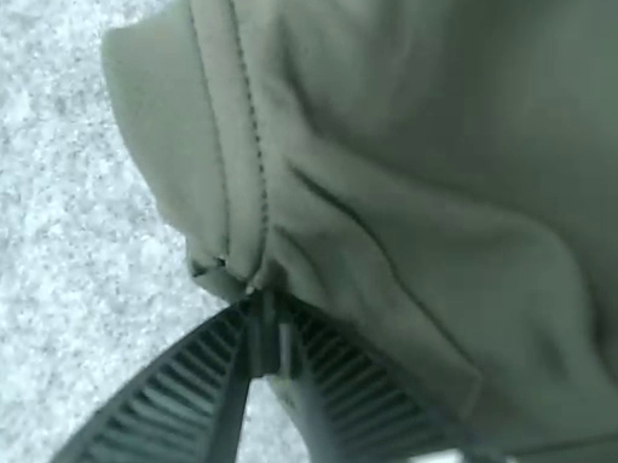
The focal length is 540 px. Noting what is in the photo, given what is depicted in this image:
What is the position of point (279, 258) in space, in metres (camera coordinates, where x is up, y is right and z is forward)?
(-0.006, -0.007, 0.123)

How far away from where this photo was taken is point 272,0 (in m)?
0.116

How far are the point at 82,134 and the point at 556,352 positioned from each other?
120 millimetres

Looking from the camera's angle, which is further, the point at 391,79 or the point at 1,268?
the point at 1,268

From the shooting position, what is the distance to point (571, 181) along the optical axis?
119 millimetres

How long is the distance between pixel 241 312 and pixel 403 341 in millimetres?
36

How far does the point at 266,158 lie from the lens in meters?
0.119

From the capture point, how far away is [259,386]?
0.439 feet

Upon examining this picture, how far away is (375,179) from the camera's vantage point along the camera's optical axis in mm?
119

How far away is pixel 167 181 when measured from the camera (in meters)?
0.123

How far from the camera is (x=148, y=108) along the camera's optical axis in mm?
121

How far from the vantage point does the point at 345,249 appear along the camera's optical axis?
0.122 metres

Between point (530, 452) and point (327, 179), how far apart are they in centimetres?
7.6

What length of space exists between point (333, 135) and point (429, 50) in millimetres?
27

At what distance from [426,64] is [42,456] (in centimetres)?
13.4

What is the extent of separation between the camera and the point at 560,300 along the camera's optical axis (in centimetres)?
11.8

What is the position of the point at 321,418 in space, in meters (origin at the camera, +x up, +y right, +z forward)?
(-0.031, 0.002, 0.091)

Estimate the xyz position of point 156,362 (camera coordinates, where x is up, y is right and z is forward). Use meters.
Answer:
(-0.024, -0.028, 0.102)
